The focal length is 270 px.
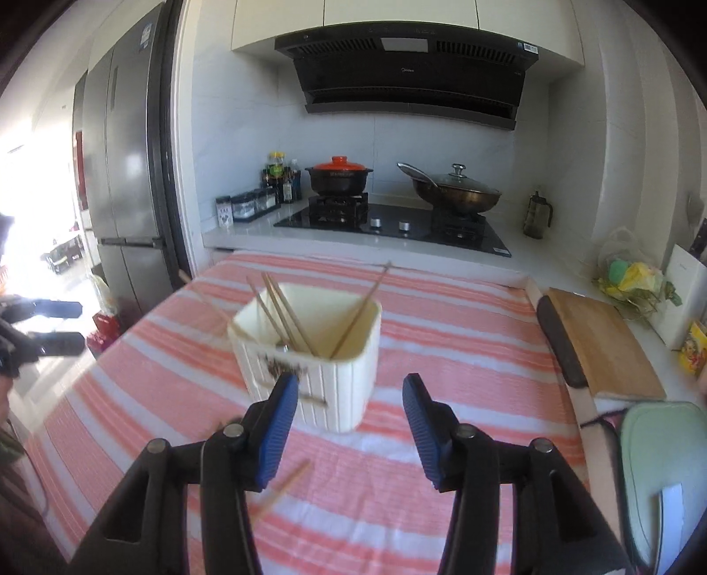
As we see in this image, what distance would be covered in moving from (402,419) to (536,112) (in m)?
1.294

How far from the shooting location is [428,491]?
24.0 centimetres

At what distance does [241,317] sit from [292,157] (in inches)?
44.45

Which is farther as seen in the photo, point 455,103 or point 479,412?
point 455,103

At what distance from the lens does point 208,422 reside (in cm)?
30.8

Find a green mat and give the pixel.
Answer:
[667,469]

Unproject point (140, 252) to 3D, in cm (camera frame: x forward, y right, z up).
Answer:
(91.0, -90.5, 23.1)

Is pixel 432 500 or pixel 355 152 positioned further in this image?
pixel 355 152

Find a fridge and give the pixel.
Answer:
[123, 177]

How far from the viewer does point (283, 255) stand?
2.494ft

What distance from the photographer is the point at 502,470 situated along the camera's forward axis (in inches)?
2.50

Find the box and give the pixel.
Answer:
(309, 349)

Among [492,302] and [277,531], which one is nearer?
[277,531]

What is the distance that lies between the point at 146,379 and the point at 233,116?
0.968m

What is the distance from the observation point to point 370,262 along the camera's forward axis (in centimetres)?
71.1

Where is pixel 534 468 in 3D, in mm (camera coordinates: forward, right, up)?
(56, 56, -49)

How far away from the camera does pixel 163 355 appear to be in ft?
1.325

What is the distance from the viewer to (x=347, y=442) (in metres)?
0.301

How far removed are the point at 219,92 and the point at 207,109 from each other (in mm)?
102

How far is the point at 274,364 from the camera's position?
270 millimetres
